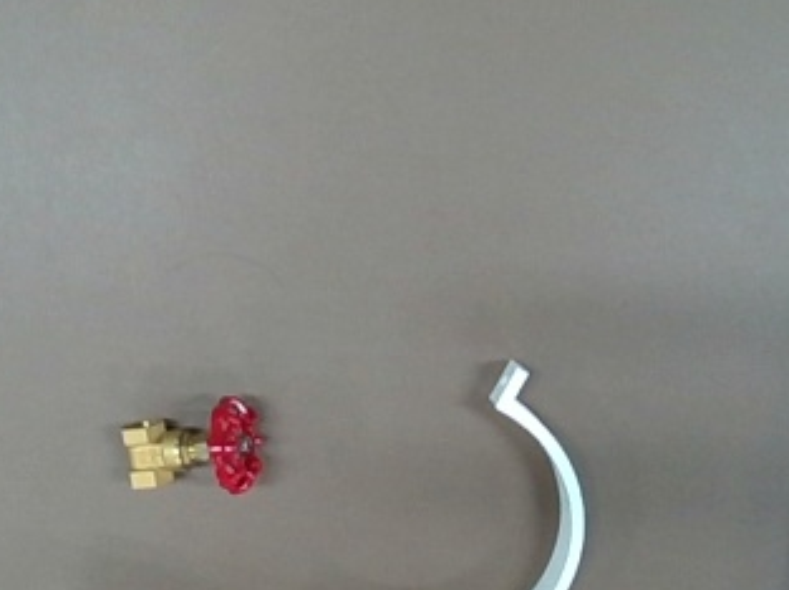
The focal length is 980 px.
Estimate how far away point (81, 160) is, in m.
0.530
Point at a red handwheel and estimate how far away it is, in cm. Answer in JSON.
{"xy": [235, 419], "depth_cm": 51.2}
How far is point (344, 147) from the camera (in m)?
0.532
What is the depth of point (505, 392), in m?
0.525
